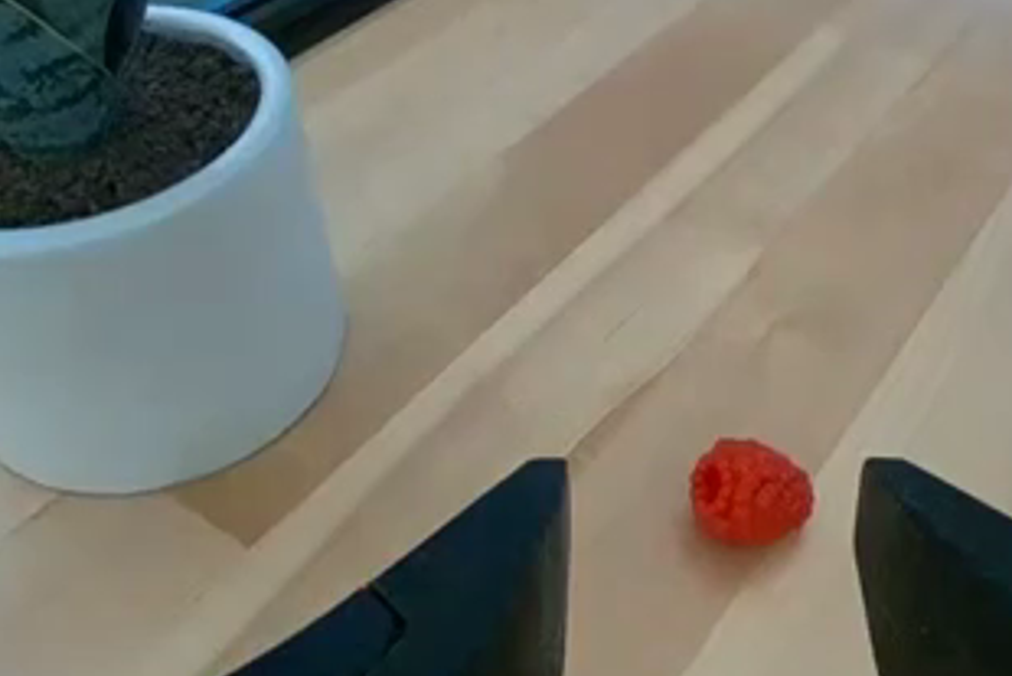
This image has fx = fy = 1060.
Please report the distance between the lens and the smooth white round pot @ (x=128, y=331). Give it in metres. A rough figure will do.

0.21m

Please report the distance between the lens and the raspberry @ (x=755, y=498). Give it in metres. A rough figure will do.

0.23m

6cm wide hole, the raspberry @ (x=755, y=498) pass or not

yes

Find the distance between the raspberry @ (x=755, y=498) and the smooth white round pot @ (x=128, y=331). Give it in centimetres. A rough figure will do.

13cm

